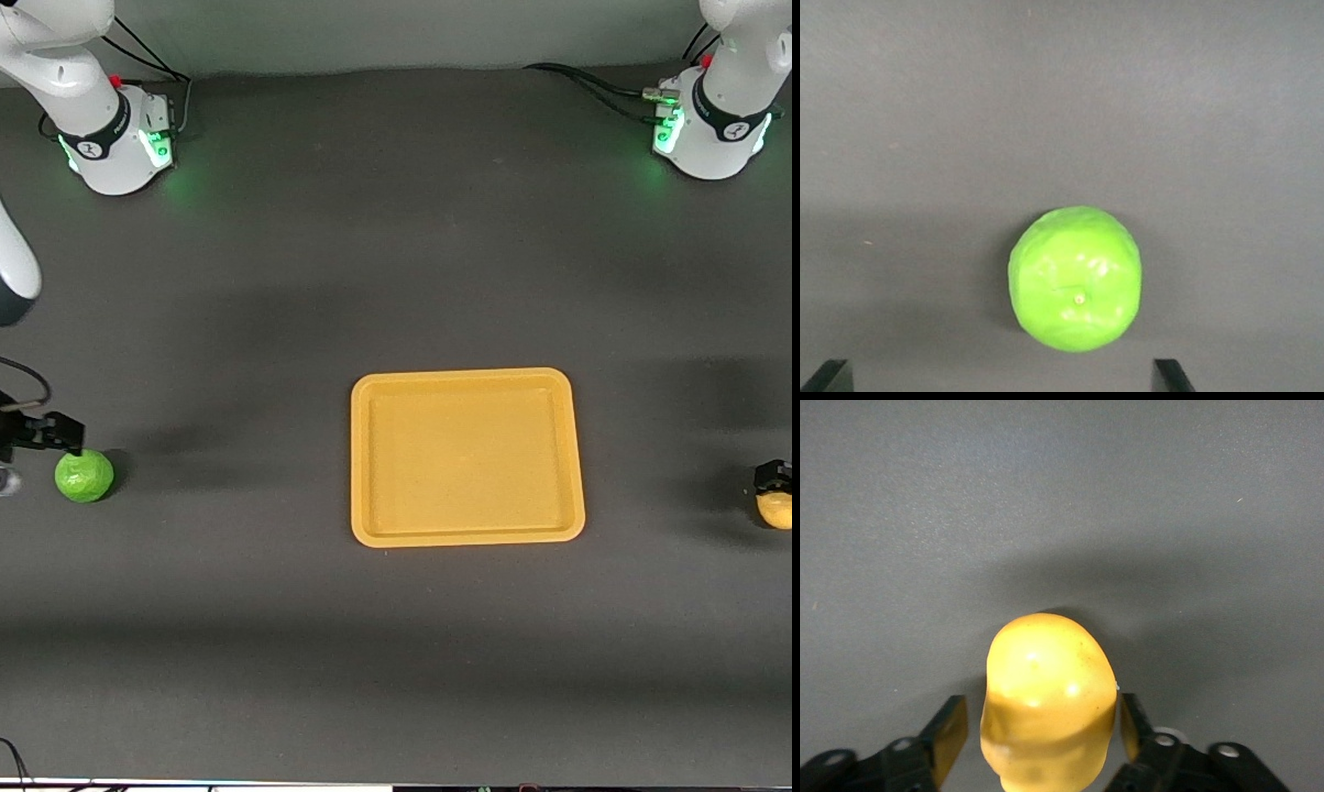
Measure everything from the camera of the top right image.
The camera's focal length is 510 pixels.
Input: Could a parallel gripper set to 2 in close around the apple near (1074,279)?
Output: nope
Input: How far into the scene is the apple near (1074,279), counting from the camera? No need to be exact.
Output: Looks like 10 in.
